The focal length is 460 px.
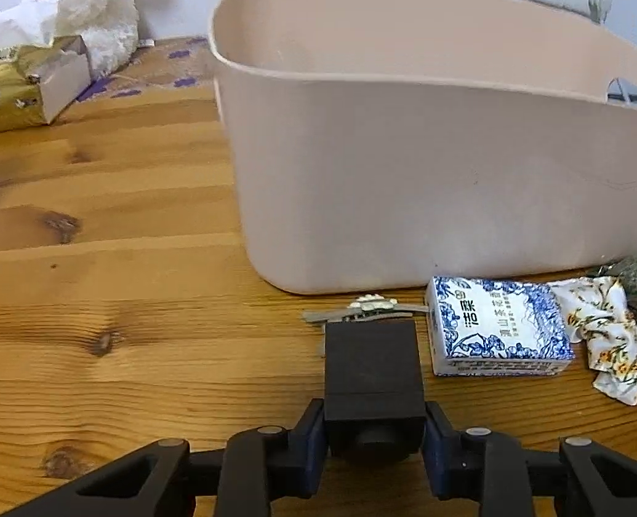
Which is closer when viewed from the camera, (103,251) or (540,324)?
(540,324)

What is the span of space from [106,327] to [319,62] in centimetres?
23.4

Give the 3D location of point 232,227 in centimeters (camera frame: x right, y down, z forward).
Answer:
(-5.0, -1.8, 26.6)

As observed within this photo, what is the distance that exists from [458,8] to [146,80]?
320 mm

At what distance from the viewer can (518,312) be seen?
19.5 centimetres

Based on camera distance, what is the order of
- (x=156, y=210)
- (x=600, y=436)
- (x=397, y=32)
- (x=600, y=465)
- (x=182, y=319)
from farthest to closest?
(x=397, y=32) > (x=156, y=210) > (x=182, y=319) > (x=600, y=436) > (x=600, y=465)

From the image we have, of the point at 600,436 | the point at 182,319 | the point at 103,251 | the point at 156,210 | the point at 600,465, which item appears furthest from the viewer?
the point at 156,210

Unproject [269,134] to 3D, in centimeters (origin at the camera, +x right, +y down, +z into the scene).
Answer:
(-1.7, -4.3, 15.4)

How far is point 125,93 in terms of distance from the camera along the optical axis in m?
0.420

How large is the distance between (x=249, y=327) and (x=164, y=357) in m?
0.043

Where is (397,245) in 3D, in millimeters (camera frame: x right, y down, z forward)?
(34, -6, 196)

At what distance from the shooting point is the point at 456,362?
0.185 meters

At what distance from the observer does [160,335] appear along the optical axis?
209 millimetres

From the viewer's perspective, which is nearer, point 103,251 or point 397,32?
point 103,251

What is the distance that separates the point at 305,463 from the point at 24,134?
0.432m

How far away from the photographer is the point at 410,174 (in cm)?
16.6

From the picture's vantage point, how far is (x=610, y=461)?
75mm

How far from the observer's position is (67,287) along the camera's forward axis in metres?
0.231

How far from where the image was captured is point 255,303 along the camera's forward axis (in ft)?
0.738

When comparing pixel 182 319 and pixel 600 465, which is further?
pixel 182 319

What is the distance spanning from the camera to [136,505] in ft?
0.220

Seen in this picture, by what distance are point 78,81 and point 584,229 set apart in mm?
482

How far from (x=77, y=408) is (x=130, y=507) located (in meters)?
0.138
